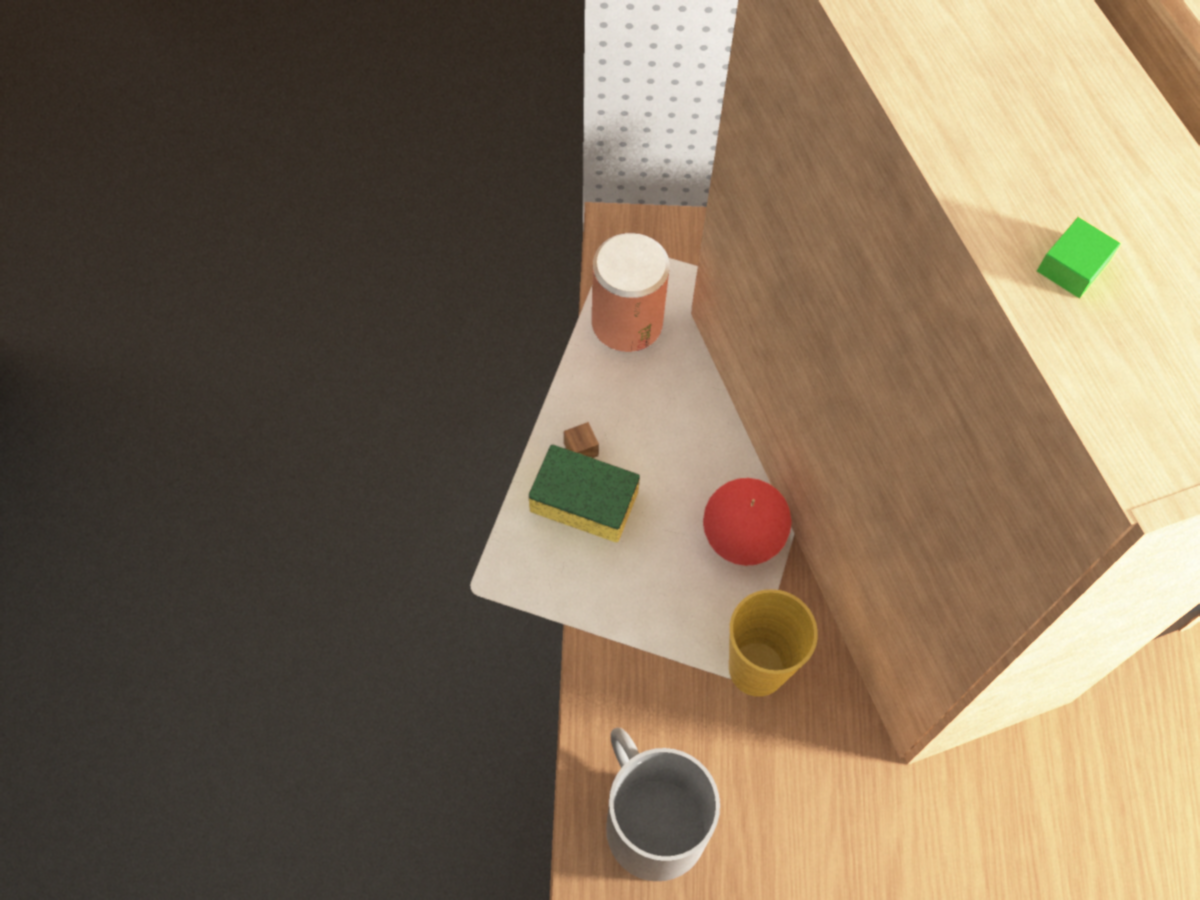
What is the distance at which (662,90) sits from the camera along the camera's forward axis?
5.271 feet

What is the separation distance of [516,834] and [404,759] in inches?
7.66

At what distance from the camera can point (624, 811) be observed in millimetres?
1106

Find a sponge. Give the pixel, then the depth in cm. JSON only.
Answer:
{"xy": [584, 493], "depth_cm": 120.1}

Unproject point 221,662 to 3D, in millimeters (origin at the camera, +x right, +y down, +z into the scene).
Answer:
(-562, 316, 1907)

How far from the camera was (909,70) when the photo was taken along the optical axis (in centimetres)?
79.9

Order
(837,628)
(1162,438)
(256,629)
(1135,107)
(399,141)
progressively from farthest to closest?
(399,141) → (256,629) → (837,628) → (1135,107) → (1162,438)

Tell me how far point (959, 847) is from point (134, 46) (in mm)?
2108

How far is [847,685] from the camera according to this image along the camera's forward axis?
1.163 metres

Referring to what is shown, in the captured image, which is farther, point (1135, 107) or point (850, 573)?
point (850, 573)

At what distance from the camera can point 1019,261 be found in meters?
0.736

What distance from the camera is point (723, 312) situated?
1.227m

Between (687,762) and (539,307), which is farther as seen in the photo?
(539,307)

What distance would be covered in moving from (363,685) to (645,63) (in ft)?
3.188

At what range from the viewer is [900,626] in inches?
40.62

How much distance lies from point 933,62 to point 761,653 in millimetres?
568

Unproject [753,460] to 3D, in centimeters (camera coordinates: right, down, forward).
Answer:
(15.1, 1.0, 126.3)

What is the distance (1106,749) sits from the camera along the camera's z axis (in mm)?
1142
